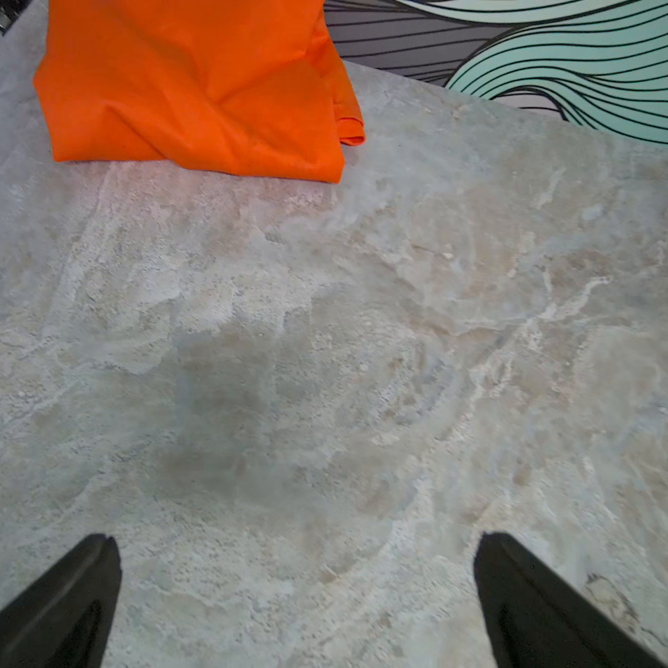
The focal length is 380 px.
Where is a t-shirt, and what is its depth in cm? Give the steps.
Location: (196, 87)
Opposite edges: (37, 91), (353, 91)
Span in pixels = 353 - 37 = 316 px
Physical span: about 23.5 cm
Depth = focal length * physical span / span in pixels = 380 * 23.5 / 316 = 28.3 cm
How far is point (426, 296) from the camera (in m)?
0.276
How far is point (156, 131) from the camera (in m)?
0.257
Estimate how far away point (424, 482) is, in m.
0.218
